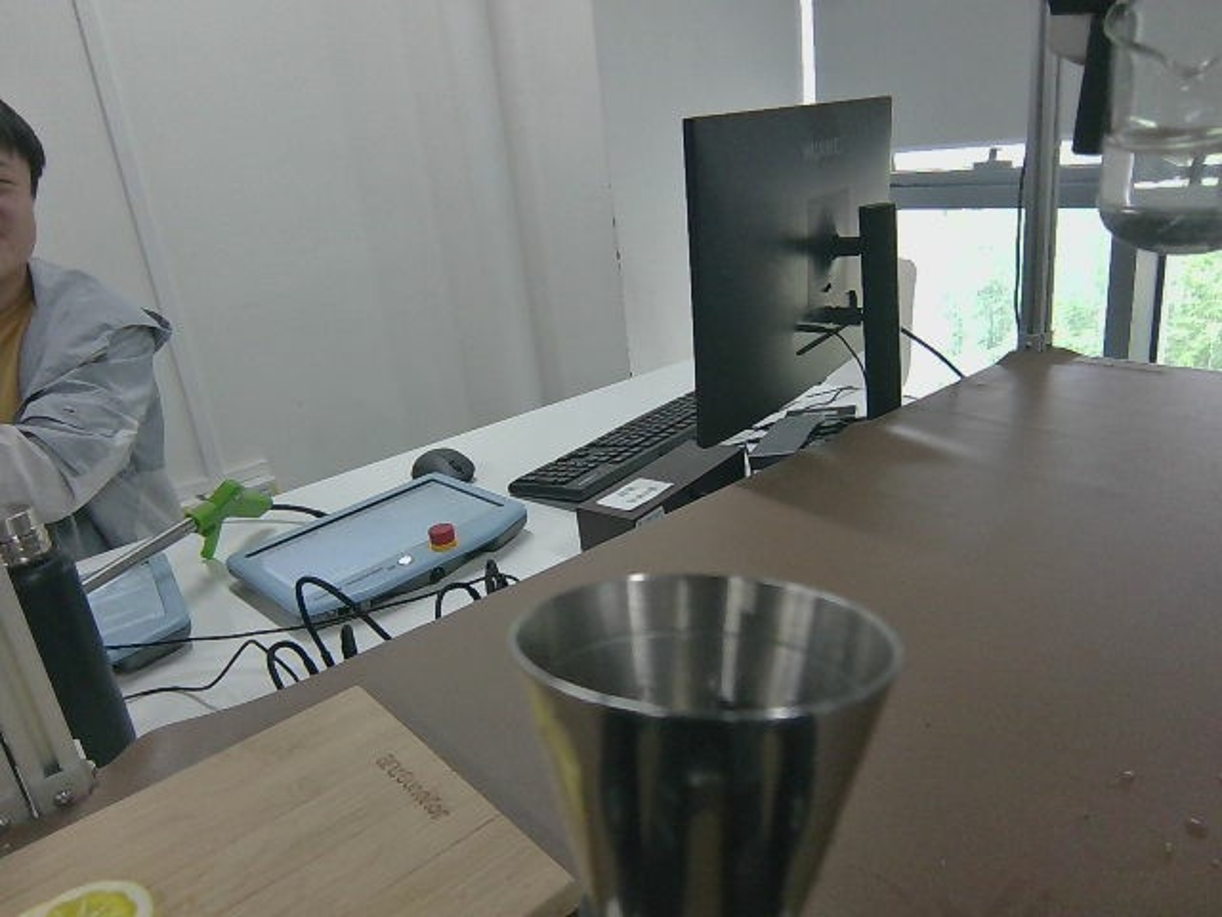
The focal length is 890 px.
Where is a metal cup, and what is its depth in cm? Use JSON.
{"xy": [732, 793], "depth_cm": 9.2}
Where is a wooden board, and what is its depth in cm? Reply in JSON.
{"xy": [329, 812], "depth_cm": 47.8}
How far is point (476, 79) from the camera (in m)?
2.42
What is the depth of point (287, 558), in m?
1.03
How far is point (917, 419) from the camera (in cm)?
100.5
